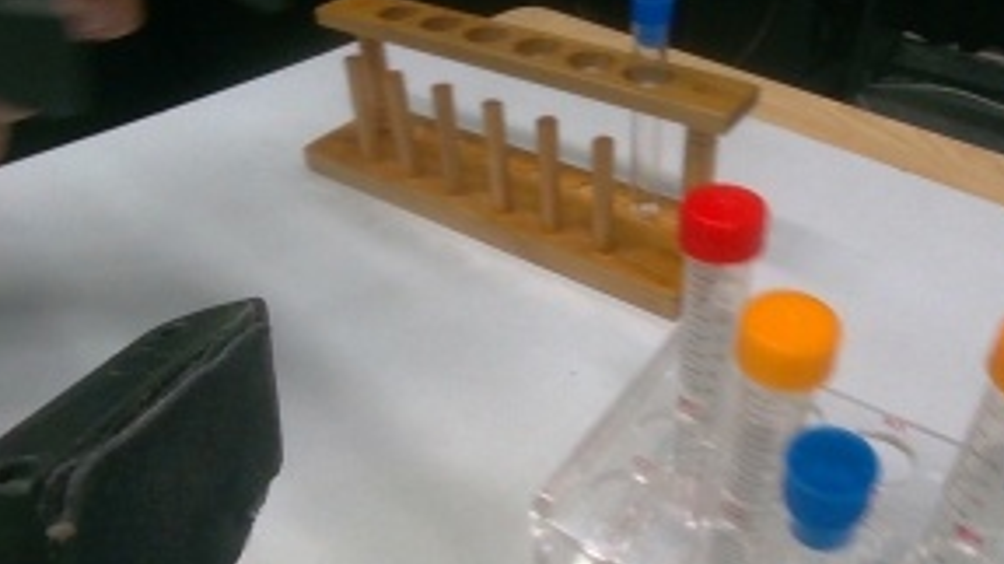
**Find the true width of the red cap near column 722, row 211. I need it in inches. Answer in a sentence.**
To fit around the red cap near column 722, row 211, the fingers should spread 0.7 in.

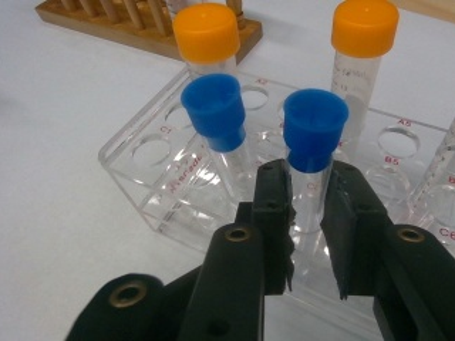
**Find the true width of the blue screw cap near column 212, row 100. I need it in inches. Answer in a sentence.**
To fit around the blue screw cap near column 212, row 100, the fingers should spread 0.6 in.

